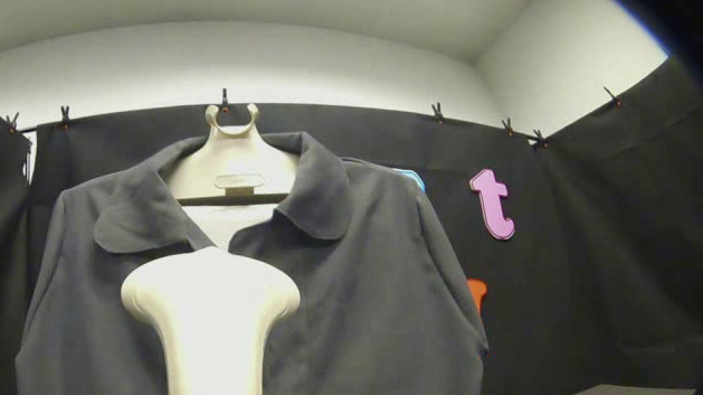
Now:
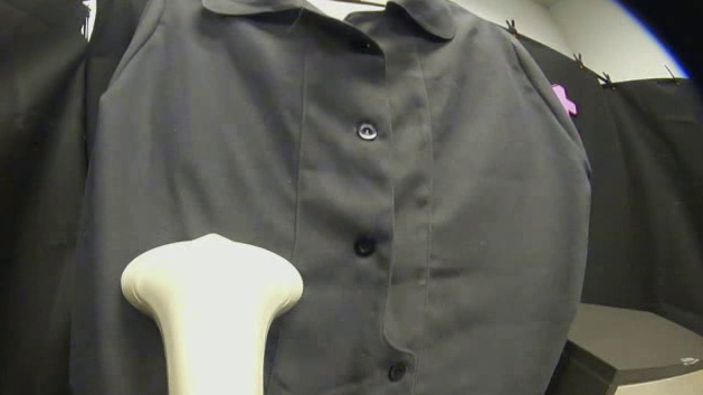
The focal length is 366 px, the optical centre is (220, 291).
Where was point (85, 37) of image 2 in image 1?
[27, 179]
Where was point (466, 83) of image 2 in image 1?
[355, 293]
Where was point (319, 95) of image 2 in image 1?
hidden
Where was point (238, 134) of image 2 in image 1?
[133, 392]
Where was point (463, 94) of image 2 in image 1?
[349, 310]
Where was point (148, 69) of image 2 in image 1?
[52, 322]
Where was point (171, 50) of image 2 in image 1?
[71, 297]
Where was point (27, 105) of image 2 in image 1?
out of view
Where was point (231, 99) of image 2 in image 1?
[125, 356]
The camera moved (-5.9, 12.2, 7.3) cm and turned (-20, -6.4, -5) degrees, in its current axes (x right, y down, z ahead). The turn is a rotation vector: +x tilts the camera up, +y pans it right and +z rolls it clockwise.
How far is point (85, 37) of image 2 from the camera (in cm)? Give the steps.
In image 1: (27, 179)
Lens distortion: too large to triangulate
Depth by eye ≈ 94.7 cm
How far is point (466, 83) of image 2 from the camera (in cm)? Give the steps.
In image 1: (355, 293)
Lens distortion: too large to triangulate
Depth by eye ≈ 22.0 cm
